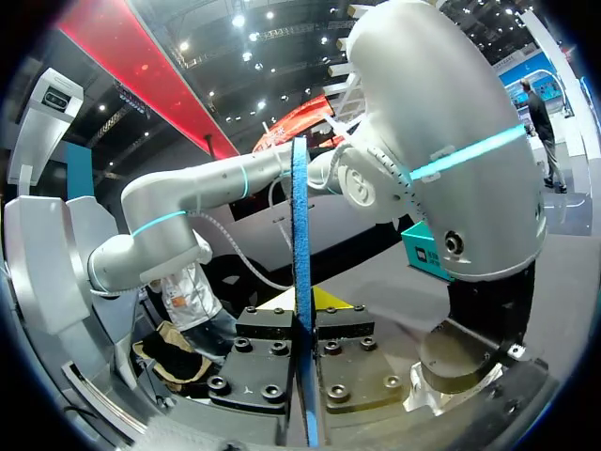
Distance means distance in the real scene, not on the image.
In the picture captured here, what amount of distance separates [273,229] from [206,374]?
1.91 meters

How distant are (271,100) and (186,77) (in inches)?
118.36

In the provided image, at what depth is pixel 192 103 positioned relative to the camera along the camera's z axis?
4.42 metres

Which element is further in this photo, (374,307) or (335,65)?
(335,65)

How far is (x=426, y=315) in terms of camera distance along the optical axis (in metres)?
0.40

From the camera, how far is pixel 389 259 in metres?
0.85

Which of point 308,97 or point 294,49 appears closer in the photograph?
point 294,49

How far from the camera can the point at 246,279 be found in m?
2.62

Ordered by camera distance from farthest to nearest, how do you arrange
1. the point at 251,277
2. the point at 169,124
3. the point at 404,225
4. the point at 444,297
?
the point at 169,124
the point at 251,277
the point at 404,225
the point at 444,297

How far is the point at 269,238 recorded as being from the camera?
8.471 feet

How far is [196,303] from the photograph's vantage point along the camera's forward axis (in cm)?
104.6

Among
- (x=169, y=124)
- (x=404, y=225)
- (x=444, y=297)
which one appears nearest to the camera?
(x=444, y=297)

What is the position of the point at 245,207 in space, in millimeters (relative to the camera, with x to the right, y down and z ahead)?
(-798, -123, 2613)

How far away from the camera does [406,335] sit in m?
0.38

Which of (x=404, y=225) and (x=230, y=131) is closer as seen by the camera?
(x=404, y=225)

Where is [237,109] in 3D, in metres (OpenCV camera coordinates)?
(-2.218, -3.504, 5.614)

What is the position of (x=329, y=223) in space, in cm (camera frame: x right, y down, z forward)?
(32.4, 9.1, 264.1)

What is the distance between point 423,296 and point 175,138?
7269 millimetres

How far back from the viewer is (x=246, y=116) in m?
6.03

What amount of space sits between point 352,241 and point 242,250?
1500mm

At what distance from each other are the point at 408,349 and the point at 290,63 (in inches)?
256.06

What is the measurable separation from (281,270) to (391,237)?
160.7 cm

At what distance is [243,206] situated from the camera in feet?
8.56
